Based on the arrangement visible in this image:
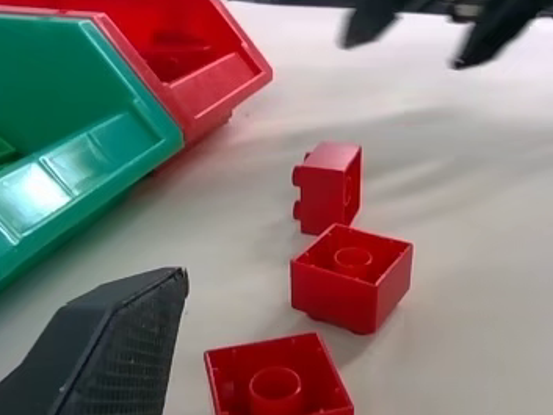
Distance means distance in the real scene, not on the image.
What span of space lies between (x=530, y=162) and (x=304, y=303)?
179 millimetres

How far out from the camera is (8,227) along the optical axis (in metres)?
0.20

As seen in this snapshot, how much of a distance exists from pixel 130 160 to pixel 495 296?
15.3cm

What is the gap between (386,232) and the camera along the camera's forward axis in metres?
0.26

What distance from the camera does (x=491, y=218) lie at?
10.44 inches

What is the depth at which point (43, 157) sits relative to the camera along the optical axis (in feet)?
0.76

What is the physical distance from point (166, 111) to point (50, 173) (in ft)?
0.25

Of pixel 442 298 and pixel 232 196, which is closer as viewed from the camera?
pixel 442 298

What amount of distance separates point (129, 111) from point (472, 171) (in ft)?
0.55

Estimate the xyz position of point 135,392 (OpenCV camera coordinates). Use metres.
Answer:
(-0.018, 0.024, 0.079)

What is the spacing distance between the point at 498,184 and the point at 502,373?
0.14 metres

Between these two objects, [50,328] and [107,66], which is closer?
[50,328]

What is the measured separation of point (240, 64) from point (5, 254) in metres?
0.21

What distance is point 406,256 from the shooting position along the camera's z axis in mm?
202

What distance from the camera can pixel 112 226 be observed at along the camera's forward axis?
0.897 feet

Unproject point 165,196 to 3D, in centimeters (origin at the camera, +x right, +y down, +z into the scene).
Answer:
(-5.1, -0.5, 29.9)

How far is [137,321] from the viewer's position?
3.22 inches

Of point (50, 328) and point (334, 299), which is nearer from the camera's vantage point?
point (50, 328)

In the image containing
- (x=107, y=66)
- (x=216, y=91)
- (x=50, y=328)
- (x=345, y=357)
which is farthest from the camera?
(x=216, y=91)

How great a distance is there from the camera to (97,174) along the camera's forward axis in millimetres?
243

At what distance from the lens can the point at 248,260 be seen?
243 mm

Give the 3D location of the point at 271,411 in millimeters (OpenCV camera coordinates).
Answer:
(-1, 48, 142)

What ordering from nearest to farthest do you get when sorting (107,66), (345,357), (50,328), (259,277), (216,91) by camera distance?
(50,328), (345,357), (259,277), (107,66), (216,91)
